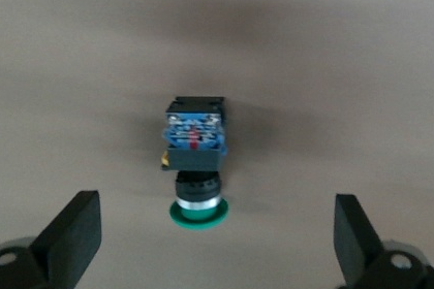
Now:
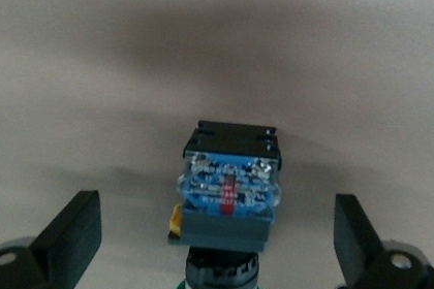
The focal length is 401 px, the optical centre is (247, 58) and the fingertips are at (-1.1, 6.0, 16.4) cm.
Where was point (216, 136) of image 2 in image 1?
[184, 104]
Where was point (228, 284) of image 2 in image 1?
[199, 191]
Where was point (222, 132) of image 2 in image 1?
[188, 102]
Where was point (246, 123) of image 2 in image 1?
[205, 95]
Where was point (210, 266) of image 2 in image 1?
[187, 182]
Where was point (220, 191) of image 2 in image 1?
[188, 135]
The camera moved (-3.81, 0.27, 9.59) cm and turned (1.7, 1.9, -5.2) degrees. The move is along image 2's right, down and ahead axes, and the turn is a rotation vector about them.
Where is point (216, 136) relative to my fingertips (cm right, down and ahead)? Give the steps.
In image 1: (184, 104)
Lens distortion: small
With the camera's turn undone = (184, 104) rotated by (-1.7, -1.9, 5.2) degrees = (166, 110)
Disparity in x = 166 - 216 = -50 px
Pixels from centre = 166 - 247 = -81 px
Depth = (focal length · move right - pixels from centre · move ahead) / disparity = (401 · (-3.81) - (-81) · 9.59) / (-50) = (-1527.81 - (-776.79)) / (-50) = -751.02 / (-50) = 15.0 cm
Right of the camera = (x - centre x) · depth / focal length = (216 - 247) · 15.0 / 401 = -1.2 cm
Down from the camera = (y - centre y) · depth / focal length = (136 - 58) · 15.0 / 401 = 2.9 cm
From the fingertips = (right, down, depth) - fingertips = (-1.2, 2.9, 15.0) - (-1.1, 6.0, 16.4) = (-0.1, -3.1, -1.4) cm
Is that point where the fingertips would close? no
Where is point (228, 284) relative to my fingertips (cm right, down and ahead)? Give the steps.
In image 1: (199, 191)
Lens distortion: small
With the camera's turn undone = (199, 191) rotated by (-1.7, -1.9, 5.2) degrees = (172, 199)
Disparity in y = 199 - 284 = -85 px
Pixels from centre = 199 - 58 = 141 px
Depth = (focal length · move down - pixels from centre · move ahead) / disparity = (401 · 0.27 - 141 · 9.59) / (-85) = (108.27 - 1352.19) / (-85) = -1243.92 / (-85) = 14.6 cm
Right of the camera = (x - centre x) · depth / focal length = (228 - 247) · 14.6 / 401 = -0.7 cm
Down from the camera = (y - centre y) · depth / focal length = (284 - 58) · 14.6 / 401 = 8.2 cm
From the fingertips = (right, down, depth) - fingertips = (-0.7, 8.2, 14.6) - (-1.1, 6.0, 16.4) = (0.4, 2.2, -1.8) cm
Is that point where the fingertips would close? no
